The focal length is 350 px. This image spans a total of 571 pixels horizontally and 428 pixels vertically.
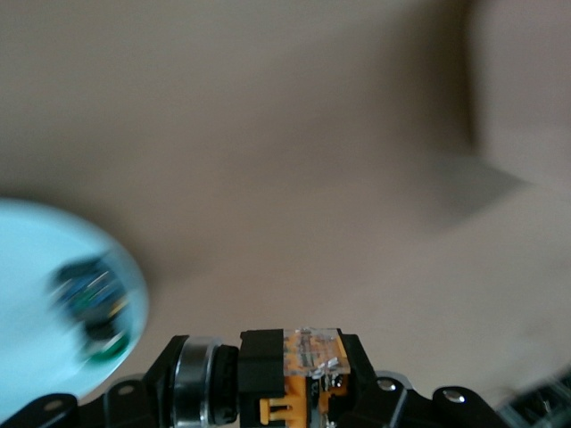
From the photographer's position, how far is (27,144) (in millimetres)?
219

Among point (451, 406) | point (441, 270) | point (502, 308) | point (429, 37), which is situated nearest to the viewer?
point (451, 406)

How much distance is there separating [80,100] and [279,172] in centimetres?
15.1

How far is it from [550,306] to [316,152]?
0.563 metres

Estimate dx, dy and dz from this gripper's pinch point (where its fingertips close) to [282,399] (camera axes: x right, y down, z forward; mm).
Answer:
(8, -1, -48)

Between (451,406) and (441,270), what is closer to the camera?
(451,406)

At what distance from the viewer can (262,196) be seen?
0.979ft

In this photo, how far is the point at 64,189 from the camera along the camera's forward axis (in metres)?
0.238

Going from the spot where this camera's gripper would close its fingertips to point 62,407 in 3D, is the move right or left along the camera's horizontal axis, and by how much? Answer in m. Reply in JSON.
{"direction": "left", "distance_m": 0.057}

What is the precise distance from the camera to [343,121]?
0.298 metres

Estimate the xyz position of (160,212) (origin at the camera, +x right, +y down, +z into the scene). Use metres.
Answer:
(-0.100, -0.004, 0.270)

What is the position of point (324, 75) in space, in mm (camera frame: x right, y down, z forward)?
(29, -114, 274)

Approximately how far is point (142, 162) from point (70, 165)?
45 millimetres

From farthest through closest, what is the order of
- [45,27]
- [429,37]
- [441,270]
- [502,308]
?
[502,308] > [441,270] > [429,37] > [45,27]

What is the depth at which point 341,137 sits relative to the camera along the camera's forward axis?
0.996 ft

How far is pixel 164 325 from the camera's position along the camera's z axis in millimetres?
314

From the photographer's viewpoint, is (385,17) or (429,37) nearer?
(385,17)

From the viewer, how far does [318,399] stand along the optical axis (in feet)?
0.384

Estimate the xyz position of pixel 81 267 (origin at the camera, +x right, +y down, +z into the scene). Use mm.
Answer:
(-154, 37, 255)

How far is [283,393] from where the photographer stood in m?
0.115

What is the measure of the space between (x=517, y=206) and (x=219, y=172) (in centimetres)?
38.9

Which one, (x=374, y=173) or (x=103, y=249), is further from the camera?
(x=374, y=173)

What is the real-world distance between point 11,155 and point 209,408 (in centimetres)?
20.9

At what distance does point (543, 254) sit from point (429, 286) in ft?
0.720

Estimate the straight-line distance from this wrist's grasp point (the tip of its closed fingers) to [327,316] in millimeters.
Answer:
239

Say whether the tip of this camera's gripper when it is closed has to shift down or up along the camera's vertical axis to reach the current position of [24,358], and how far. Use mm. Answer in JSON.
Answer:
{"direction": "down", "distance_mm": 50}

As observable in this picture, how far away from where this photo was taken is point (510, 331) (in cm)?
57.8
